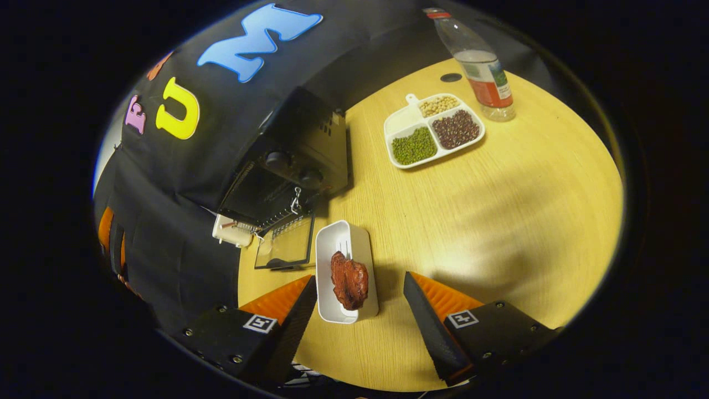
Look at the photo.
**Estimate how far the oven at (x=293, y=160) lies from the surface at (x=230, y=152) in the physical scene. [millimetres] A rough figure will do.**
522 millimetres

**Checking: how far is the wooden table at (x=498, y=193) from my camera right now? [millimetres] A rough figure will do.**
149 millimetres

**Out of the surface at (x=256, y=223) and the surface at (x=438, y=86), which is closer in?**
the surface at (x=438, y=86)

